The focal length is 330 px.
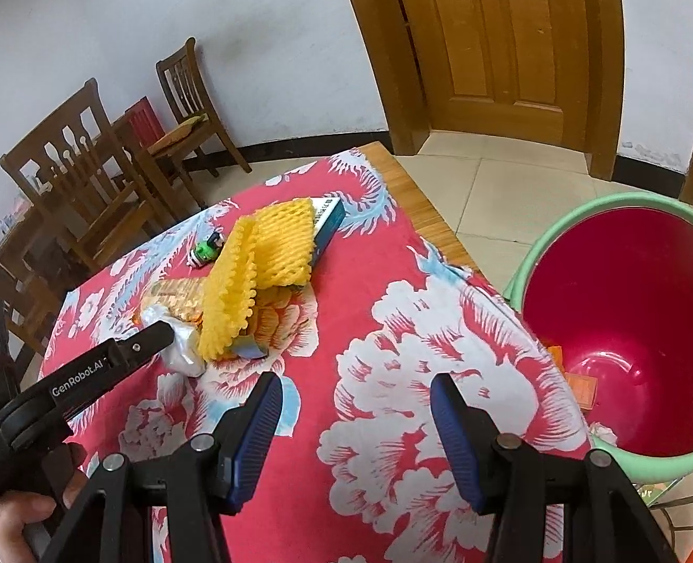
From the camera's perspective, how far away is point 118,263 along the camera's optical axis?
1.306 feet

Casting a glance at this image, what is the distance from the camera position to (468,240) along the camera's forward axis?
0.97m

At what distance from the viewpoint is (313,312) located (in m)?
0.22

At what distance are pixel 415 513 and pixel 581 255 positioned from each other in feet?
0.92

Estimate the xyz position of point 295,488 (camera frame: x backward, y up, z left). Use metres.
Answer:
(-0.146, -0.109, 0.028)

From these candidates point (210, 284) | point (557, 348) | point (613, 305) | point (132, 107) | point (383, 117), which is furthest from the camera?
point (132, 107)

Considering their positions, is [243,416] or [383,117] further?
[383,117]

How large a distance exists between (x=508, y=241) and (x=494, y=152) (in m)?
0.56

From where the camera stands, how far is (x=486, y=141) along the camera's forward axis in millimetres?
1310

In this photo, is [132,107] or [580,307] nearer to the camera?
[580,307]

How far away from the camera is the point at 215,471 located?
6.8 centimetres

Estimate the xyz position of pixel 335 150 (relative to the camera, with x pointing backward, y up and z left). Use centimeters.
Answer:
(-157.8, 67.3, 5.7)

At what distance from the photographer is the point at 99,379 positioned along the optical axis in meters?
0.12

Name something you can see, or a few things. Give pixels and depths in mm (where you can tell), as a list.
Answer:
- plastic bag (185, 348): 205 mm
- foam net (263, 264)
- blue box (330, 221): 264 mm

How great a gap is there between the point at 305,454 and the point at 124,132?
53.95 inches

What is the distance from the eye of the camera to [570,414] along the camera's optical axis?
12.6 cm

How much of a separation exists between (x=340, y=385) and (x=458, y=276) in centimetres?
10.0

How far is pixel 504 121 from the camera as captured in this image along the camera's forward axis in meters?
1.23
